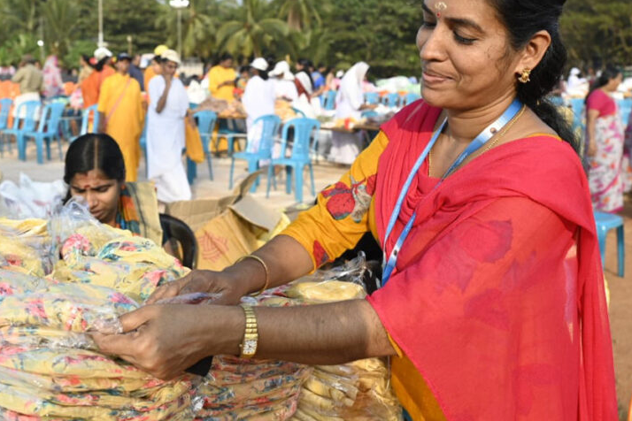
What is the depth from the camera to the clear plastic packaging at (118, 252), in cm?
142.3
